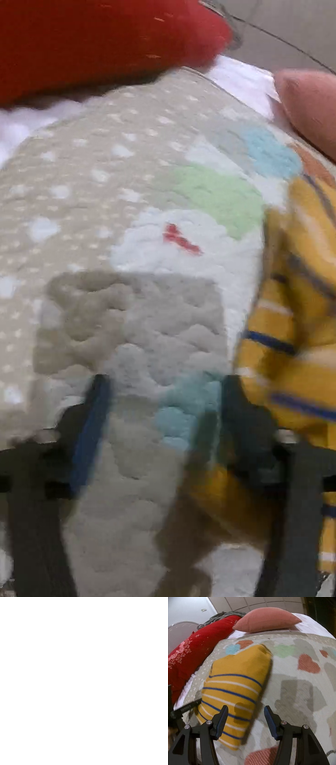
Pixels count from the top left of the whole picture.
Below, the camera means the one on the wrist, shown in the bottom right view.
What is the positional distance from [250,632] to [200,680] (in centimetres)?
42.3

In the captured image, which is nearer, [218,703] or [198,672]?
[218,703]

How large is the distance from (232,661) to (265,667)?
90 mm

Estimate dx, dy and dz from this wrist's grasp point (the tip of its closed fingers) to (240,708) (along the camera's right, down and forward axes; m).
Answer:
(-0.011, 0.006, 0.013)

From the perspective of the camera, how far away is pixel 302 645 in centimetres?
26.4

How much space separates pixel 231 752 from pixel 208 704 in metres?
0.134

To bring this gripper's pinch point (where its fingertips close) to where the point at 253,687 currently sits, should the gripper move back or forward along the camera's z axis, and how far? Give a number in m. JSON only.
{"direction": "forward", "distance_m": 0.036}

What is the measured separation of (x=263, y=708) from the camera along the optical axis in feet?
0.589

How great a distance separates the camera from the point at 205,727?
5.9cm

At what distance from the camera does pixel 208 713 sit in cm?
14.7

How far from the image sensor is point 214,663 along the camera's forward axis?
24.4 centimetres

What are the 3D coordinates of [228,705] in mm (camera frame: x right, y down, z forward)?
(-45, 45, 140)

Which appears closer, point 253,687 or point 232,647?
point 253,687

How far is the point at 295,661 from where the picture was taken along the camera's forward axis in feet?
0.760

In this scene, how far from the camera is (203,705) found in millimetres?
163

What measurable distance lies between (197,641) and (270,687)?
501 millimetres

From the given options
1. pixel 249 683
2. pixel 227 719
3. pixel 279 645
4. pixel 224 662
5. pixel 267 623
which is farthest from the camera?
pixel 267 623

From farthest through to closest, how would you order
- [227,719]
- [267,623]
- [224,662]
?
[267,623], [224,662], [227,719]

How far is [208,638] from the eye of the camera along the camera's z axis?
425mm

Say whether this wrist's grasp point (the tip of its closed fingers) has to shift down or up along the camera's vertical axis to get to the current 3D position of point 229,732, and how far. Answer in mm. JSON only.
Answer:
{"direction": "down", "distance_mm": 53}

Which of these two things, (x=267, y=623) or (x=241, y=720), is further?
(x=267, y=623)

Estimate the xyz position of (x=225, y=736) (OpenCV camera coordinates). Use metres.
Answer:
(-0.050, 0.108, 0.122)

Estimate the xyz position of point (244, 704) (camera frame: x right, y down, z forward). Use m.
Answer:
(-0.013, 0.045, 0.144)

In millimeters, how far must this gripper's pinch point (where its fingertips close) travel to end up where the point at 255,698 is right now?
40

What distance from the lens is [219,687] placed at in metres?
0.163

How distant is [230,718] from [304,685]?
19.5 centimetres

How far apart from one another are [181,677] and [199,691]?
0.226 metres
